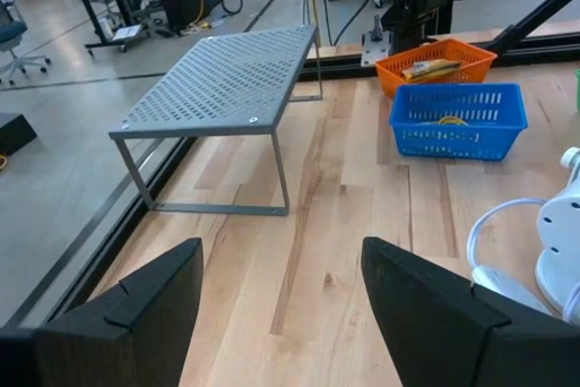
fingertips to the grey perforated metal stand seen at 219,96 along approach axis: 38.1 cm.
